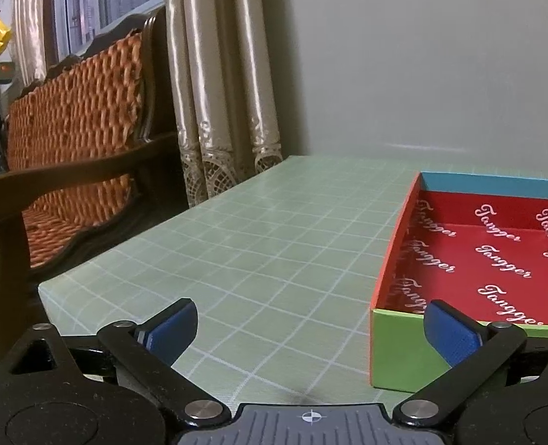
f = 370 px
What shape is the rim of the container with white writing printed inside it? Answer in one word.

Rectangular

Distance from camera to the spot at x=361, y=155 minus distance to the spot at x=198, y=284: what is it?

~39.5 cm

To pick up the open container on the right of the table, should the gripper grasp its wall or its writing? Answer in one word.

Wall

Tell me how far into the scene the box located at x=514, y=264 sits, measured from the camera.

~27.3 cm

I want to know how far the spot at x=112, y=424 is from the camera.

~5.5 cm

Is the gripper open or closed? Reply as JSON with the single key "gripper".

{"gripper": "open"}

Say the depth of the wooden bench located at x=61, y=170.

~58.9 cm

